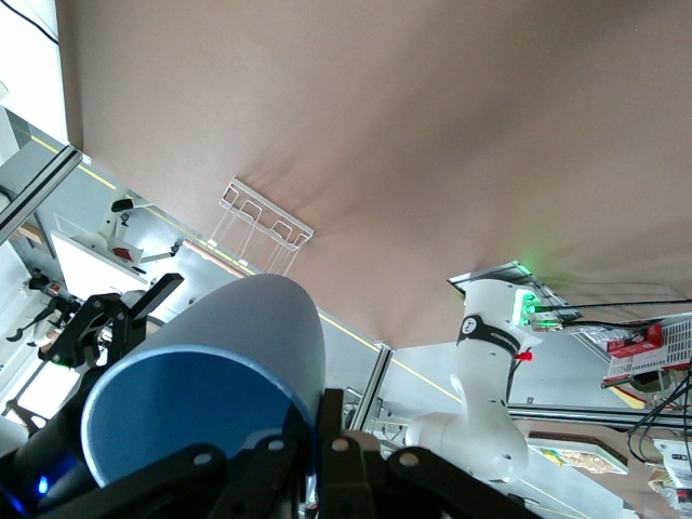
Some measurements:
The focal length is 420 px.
From this vantage point, how far off is the cup at 212,373? Measure in inches. Use a full sentence.
Measured from the camera, the cup at 212,373 is 8.1 inches away.
What's the z-distance of pixel 218,94 from the camera? Measure in inches. Use a full sentence.
From the look of it, pixel 218,94 is 29.7 inches from the camera.
Depth reading at pixel 281,116? Measure in inches. Tell me briefly.
In camera coordinates, pixel 281,116 has a depth of 29.2 inches.
